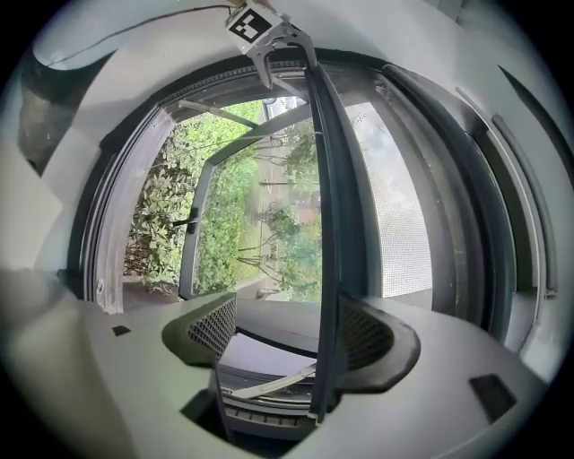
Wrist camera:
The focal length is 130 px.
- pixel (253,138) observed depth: 45 cm
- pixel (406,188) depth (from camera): 21 cm
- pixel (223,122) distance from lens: 77 cm
